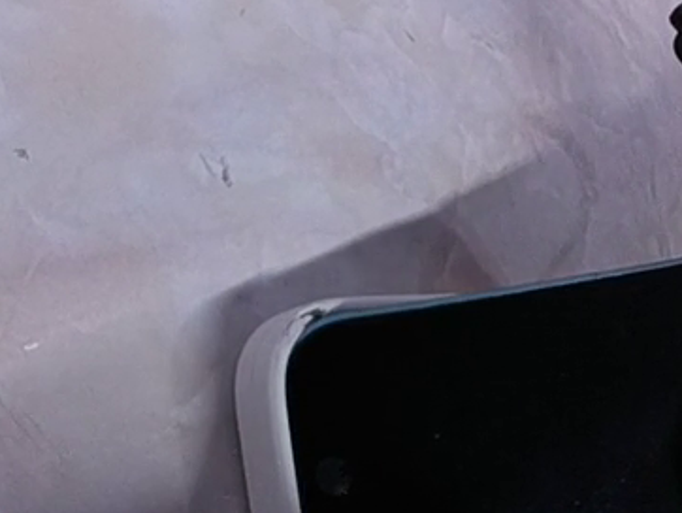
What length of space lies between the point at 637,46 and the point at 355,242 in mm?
230

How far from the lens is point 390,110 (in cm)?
15.2

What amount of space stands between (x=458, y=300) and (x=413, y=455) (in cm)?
2.7

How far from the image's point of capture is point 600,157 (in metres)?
0.220

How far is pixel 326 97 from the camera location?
13.9 cm

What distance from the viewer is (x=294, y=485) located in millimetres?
95

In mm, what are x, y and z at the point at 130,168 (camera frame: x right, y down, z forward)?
(-35, -14, 105)

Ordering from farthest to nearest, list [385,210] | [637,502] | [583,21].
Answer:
[583,21] → [385,210] → [637,502]

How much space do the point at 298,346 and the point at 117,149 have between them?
1.71 inches

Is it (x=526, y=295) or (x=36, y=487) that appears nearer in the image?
(x=36, y=487)

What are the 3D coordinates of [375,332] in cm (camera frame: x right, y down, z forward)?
(0.5, 1.2, 10.5)

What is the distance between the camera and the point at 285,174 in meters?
0.126

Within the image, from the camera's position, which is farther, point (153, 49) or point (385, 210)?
point (385, 210)

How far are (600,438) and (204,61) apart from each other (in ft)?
0.328

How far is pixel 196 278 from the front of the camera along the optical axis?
108 millimetres

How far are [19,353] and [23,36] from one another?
0.051 meters

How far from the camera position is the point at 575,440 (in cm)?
10.7

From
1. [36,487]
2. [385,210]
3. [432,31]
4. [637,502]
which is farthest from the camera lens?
[432,31]

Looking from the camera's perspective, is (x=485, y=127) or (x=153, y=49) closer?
(x=153, y=49)

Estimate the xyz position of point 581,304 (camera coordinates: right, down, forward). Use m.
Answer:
(0.043, 0.009, 0.115)

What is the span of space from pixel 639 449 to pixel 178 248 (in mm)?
89

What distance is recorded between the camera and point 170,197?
109 mm

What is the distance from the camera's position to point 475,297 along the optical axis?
11.2cm
